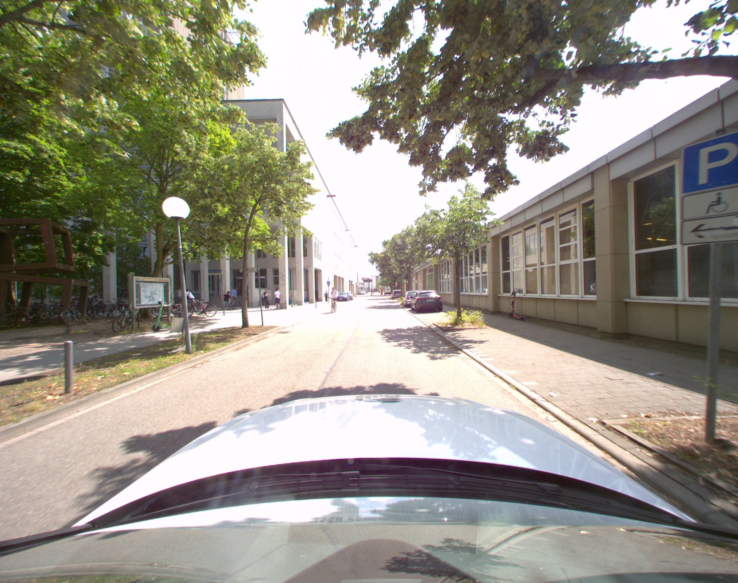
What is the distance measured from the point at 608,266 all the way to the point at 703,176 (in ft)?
19.8

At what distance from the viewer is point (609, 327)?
7.36 meters

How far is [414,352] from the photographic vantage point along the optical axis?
6.86 m

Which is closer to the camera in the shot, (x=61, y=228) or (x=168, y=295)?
(x=168, y=295)

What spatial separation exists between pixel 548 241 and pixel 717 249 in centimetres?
558

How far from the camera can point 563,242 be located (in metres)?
10.1

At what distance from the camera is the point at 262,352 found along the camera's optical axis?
7.34m

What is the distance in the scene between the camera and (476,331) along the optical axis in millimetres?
9475

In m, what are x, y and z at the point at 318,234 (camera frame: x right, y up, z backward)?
(-7.95, 7.77, -39.43)

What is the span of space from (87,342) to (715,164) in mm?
13406

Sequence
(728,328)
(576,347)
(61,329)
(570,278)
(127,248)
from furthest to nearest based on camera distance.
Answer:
1. (127,248)
2. (61,329)
3. (570,278)
4. (576,347)
5. (728,328)

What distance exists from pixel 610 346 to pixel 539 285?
520 cm

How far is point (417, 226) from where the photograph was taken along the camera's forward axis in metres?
11.2

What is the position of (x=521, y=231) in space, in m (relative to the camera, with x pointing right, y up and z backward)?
(6.72, 2.63, -12.57)

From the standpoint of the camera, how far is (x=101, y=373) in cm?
518

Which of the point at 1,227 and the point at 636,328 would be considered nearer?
the point at 636,328

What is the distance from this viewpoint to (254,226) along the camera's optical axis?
12338mm

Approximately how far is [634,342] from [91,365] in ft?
40.7

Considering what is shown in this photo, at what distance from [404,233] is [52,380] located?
83.8ft

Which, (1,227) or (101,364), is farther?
(1,227)

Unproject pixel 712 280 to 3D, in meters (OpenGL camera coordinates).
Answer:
(7.93, 0.22, -6.47)

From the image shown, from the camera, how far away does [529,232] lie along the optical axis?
40.1 ft

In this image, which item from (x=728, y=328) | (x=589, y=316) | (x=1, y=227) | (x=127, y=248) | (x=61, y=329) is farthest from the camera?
(x=127, y=248)
